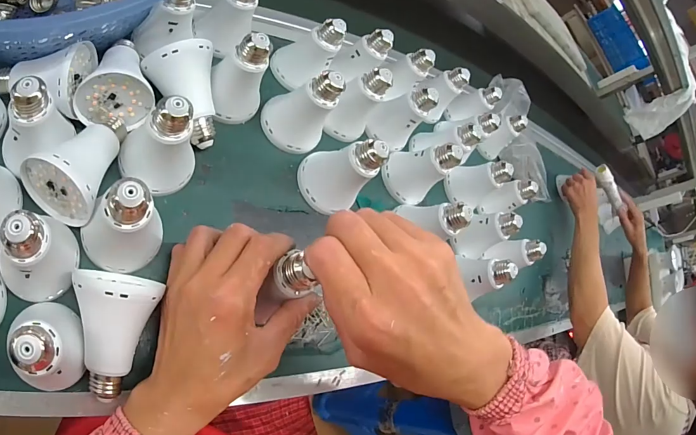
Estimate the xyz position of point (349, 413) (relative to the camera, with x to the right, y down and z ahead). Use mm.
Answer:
(25, 533, 980)

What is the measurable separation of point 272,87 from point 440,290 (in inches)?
11.24

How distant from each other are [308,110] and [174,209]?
150 mm

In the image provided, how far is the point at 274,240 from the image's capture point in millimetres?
249

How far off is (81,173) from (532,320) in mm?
636

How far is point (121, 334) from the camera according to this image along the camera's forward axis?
206 millimetres

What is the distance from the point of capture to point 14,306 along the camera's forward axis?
7.80 inches

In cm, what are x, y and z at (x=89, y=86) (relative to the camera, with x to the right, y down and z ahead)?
(-18.9, -10.9, 23.9)

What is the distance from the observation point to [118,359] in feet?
0.689

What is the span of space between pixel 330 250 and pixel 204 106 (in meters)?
0.193

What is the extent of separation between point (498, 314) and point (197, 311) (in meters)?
0.442

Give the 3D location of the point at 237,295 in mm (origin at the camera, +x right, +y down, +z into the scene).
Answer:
(-64, 45, 216)

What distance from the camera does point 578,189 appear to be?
701 mm

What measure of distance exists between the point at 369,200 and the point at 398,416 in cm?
68.2

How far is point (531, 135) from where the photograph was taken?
2.315 ft

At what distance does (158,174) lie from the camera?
27.3 cm

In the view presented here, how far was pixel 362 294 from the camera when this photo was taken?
0.626 ft

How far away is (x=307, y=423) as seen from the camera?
45.9 cm
